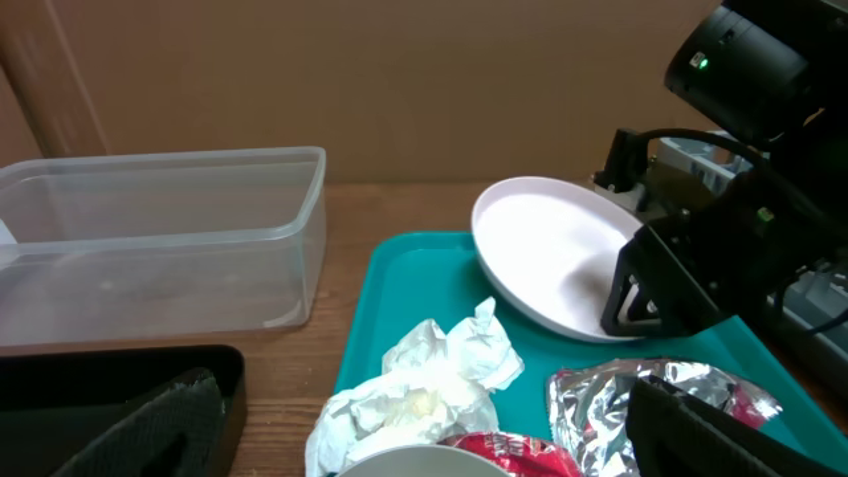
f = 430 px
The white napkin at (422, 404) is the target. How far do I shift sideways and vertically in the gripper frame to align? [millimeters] 2mm left; 115mm down
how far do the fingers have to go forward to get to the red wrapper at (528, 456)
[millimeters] 87mm
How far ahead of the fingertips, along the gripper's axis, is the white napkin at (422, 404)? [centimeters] 10.3cm
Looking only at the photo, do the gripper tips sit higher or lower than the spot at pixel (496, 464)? Higher
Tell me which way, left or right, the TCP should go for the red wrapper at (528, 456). Right
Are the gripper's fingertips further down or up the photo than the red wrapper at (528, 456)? Up
